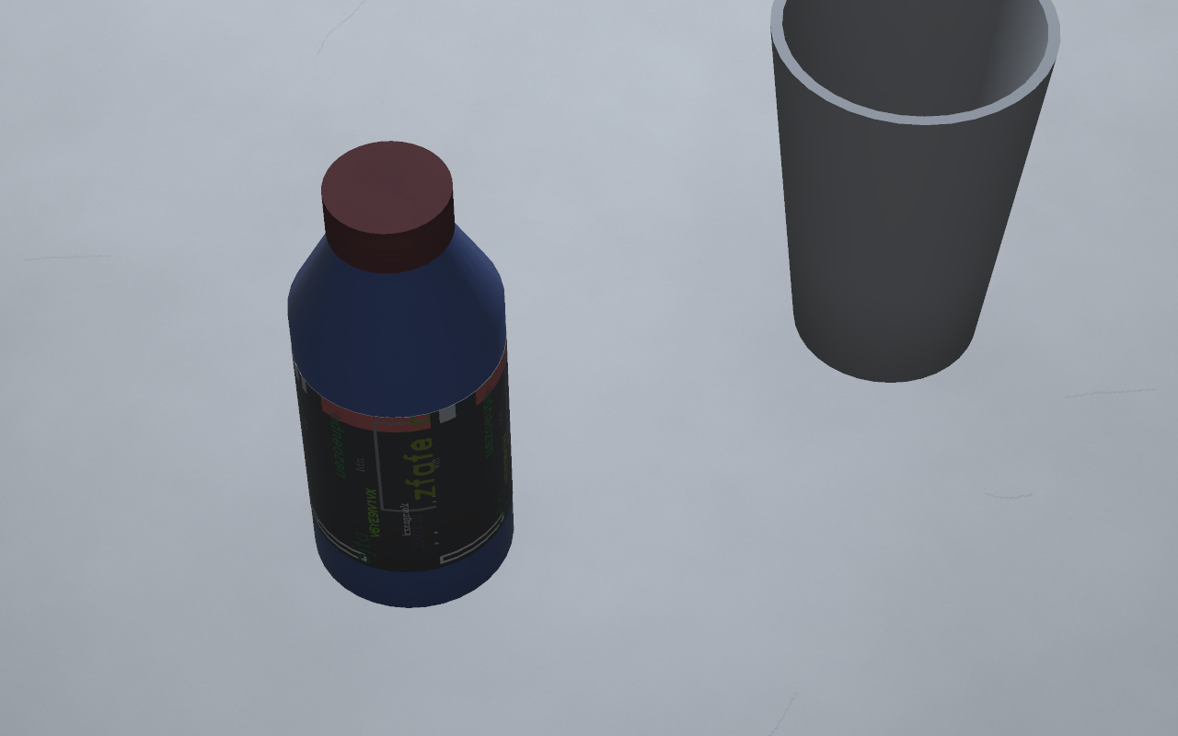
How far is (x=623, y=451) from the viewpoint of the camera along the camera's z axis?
30.43 inches

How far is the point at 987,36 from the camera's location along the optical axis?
75.6 cm

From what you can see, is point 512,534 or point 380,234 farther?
point 512,534

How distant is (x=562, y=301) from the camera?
31.85 inches

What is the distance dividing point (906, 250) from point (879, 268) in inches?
0.41

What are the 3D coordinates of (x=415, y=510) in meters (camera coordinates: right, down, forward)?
(-0.042, 0.035, 0.709)

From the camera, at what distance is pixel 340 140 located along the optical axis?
2.796 ft

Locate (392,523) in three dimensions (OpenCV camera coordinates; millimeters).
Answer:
(-48, 38, 713)

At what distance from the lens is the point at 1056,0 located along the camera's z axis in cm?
89.1

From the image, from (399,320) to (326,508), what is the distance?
0.245ft

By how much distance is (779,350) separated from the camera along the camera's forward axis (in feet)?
2.613

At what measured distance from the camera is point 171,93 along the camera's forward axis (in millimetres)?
866

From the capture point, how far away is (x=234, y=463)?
0.771 m

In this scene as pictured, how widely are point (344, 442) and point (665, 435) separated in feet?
0.373

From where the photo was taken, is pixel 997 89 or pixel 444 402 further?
pixel 997 89

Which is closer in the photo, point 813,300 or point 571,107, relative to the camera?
point 813,300

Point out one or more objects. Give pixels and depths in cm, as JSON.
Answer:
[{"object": "bottle", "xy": [402, 385], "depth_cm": 67.5}]

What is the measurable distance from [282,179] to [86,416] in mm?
101
